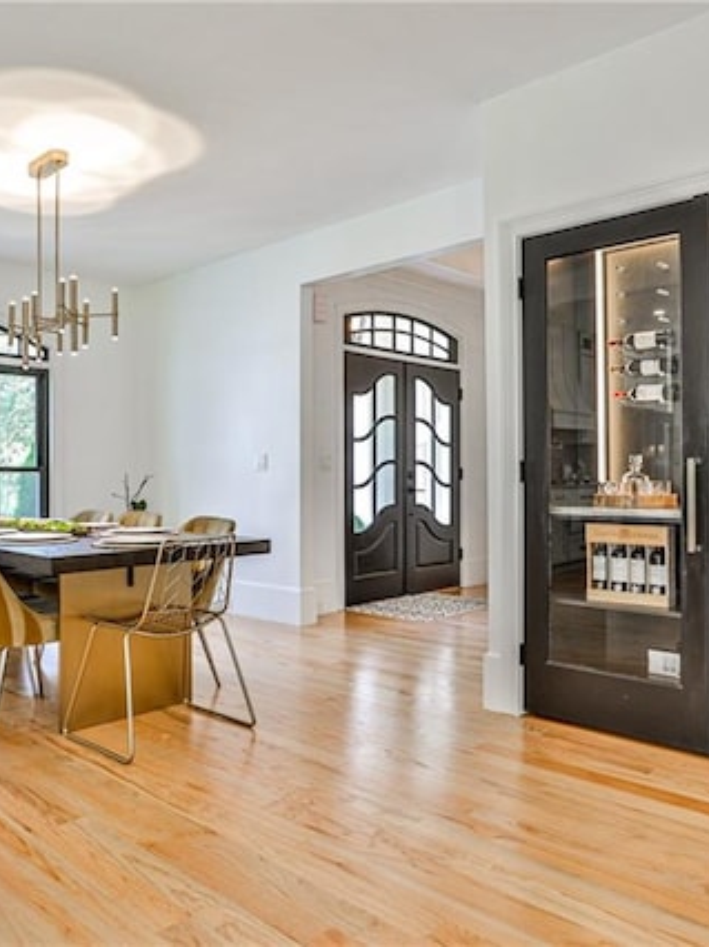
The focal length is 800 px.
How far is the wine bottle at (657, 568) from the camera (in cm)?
318.9
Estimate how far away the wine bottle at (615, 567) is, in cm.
331.2
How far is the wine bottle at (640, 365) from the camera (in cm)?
321.9
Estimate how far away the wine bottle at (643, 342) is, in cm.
323.2
